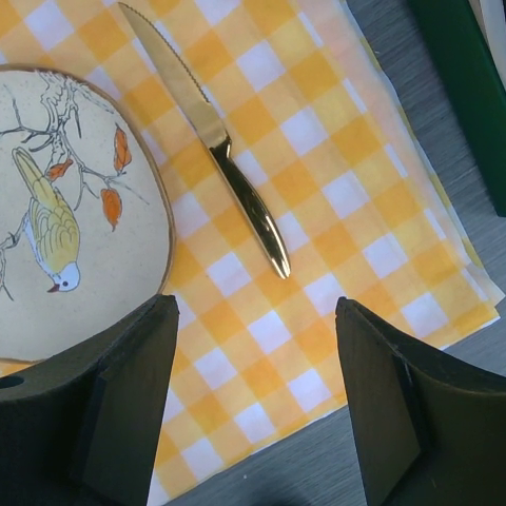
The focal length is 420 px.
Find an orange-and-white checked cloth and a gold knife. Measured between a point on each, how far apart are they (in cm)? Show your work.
Orange-and-white checked cloth: at (325, 147), depth ≈ 28.4 cm
Gold knife: at (175, 74), depth ≈ 28.0 cm
Gap in the image plane ≈ 11.3 cm
Depth gap = 28.4 − 28.0 = 0.4 cm
Distance = √(gap in the image plane² + depth gap²) = √(11.3² + 0.4²) = 11.3 cm
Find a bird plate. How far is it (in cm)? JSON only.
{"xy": [51, 236], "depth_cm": 29.0}
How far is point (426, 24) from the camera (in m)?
0.267
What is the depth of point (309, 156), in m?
0.286
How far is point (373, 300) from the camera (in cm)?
30.0
